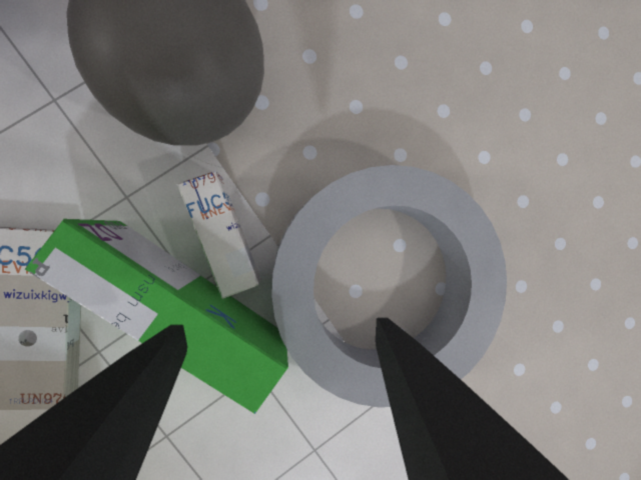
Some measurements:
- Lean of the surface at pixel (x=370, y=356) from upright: 0°
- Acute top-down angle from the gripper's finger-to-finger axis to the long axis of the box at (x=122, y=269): 38°
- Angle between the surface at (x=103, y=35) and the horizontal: 26°
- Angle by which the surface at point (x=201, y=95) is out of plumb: 40°
